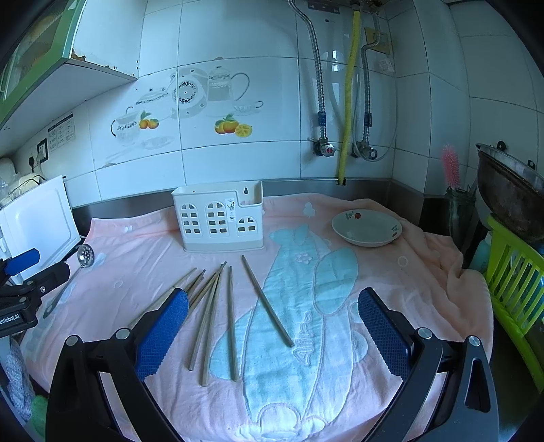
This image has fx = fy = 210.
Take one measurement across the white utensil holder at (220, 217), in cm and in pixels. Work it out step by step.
Actual size ≈ 15.7 cm
Opposite edges: (216, 183), (221, 251)
Apparent size = √((221 - 216)² + (251 - 183)²) = 68 px
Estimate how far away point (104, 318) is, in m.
0.263
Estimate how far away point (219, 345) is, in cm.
25.3
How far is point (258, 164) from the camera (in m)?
0.558
